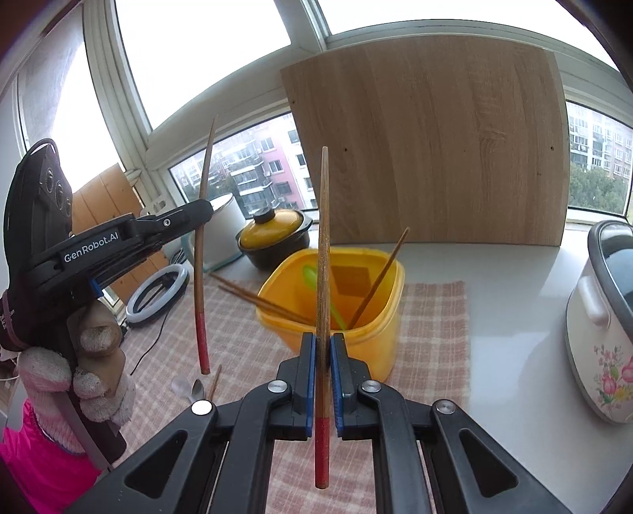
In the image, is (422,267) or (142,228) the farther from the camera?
(422,267)

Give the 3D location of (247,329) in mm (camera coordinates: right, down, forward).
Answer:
(-131, 100, 428)

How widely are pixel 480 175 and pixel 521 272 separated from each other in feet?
0.625

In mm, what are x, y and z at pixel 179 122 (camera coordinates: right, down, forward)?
(-412, -449, 523)

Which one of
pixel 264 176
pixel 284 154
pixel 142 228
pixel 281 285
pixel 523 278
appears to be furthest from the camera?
pixel 264 176

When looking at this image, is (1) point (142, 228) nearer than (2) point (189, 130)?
Yes

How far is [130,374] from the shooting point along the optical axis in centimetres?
40.8

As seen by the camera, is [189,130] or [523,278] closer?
[523,278]

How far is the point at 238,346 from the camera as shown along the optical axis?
1.312ft

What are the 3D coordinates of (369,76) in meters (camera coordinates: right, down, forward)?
(0.088, -0.346, 0.312)

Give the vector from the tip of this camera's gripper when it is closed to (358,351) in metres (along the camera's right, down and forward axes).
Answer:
(0.033, 0.030, 0.074)

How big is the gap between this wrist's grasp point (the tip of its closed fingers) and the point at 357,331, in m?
0.065

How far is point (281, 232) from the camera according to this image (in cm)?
49.6

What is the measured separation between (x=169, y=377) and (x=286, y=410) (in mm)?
450

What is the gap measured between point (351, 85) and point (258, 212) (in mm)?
333

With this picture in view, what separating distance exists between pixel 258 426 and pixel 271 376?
0.303 metres

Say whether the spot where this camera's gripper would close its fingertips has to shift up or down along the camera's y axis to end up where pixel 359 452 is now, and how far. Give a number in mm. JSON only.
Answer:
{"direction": "down", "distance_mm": 166}

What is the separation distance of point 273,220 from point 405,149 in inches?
12.08

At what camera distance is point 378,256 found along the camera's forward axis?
258 mm

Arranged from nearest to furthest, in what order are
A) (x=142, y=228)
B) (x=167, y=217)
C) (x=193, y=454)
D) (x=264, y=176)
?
(x=193, y=454)
(x=142, y=228)
(x=167, y=217)
(x=264, y=176)

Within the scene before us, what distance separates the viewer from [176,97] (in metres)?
0.493

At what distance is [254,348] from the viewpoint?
38.9cm

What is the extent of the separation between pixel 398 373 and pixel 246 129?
0.649 metres

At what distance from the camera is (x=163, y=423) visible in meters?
0.301

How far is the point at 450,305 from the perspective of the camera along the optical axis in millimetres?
333

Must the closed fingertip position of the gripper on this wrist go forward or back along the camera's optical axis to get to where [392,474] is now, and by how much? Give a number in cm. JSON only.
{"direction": "back", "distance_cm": 8.8}

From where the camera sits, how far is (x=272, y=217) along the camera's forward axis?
51.3 cm
